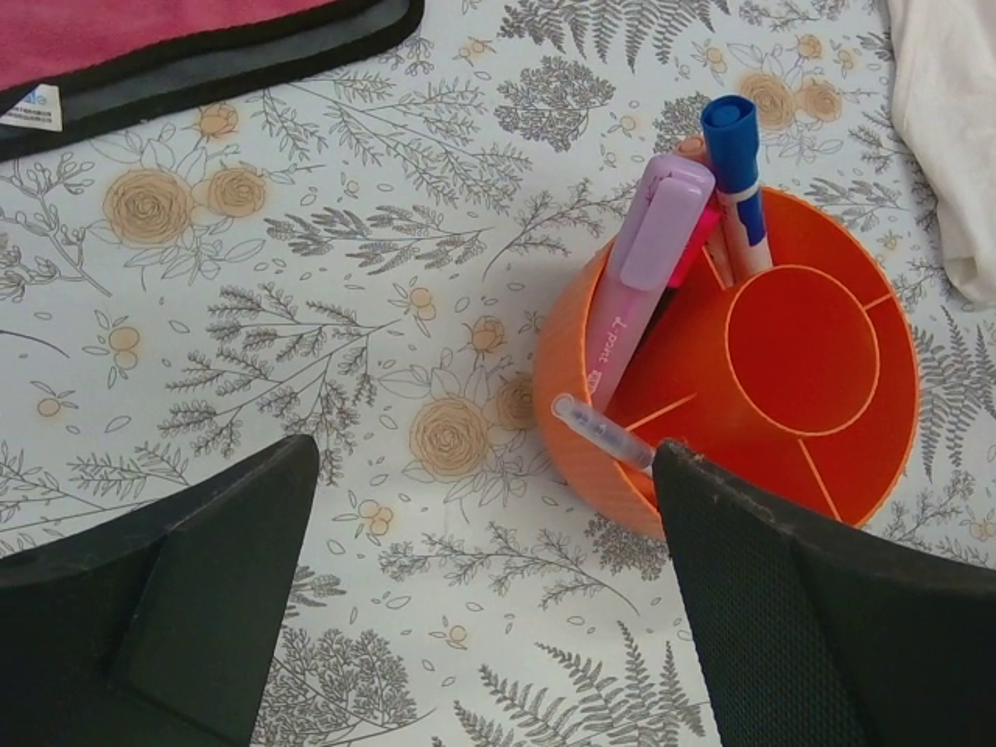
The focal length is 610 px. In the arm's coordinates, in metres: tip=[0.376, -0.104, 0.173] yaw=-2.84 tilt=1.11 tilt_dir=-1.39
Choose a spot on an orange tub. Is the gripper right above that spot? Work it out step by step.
Orange tub: at (783, 372)
Where the gripper would land: (410, 483)
Error right in the image ≈ 0.142 m
Error up in the image ≈ 0.044 m
Image right, in the arm's axes = (cos(yaw), sin(yaw)) = (cos(-2.84), sin(-2.84)) = (-0.955, -0.297)
Image up, in the arm's axes = (-sin(yaw), cos(yaw)) = (0.297, -0.955)
Move = error right × image right + error up × image up = 0.142 × (-0.955, -0.297) + 0.044 × (0.297, -0.955) = (-0.123, -0.084) m
Goal = tip + move = (0.376, -0.104) + (-0.123, -0.084) = (0.253, -0.188) m
Length of the move = √((-0.123)² + (-0.084)²) = 0.149 m
Lined up (within 0.02 m)? 0.149 ≥ 0.02, so no
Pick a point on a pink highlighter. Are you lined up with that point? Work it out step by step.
Pink highlighter: at (676, 187)
Where the gripper would land: (410, 483)
Error right in the image ≈ 0.069 m
Error up in the image ≈ 0.091 m
Image right, in the arm's axes = (cos(yaw), sin(yaw)) = (cos(-2.84), sin(-2.84)) = (-0.955, -0.297)
Image up, in the arm's axes = (-sin(yaw), cos(yaw)) = (0.297, -0.955)
Move = error right × image right + error up × image up = 0.069 × (-0.955, -0.297) + 0.091 × (0.297, -0.955) = (-0.039, -0.107) m
Goal = tip + move = (0.376, -0.104) + (-0.039, -0.107) = (0.337, -0.211) m
Length of the move = √((-0.039)² + (-0.107)²) = 0.114 m
Lined up (within 0.02 m)? 0.114 ≥ 0.02, so no
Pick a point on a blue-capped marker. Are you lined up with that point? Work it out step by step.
Blue-capped marker: at (732, 133)
Where the gripper would land: (410, 483)
Error right in the image ≈ 0.083 m
Error up in the image ≈ 0.104 m
Image right, in the arm's axes = (cos(yaw), sin(yaw)) = (cos(-2.84), sin(-2.84)) = (-0.955, -0.297)
Image up, in the arm's axes = (-sin(yaw), cos(yaw)) = (0.297, -0.955)
Move = error right × image right + error up × image up = 0.083 × (-0.955, -0.297) + 0.104 × (0.297, -0.955) = (-0.048, -0.124) m
Goal = tip + move = (0.376, -0.104) + (-0.048, -0.124) = (0.328, -0.228) m
Length of the move = √((-0.048)² + (-0.124)²) = 0.133 m
Lined up (within 0.02 m)? 0.133 ≥ 0.02, so no
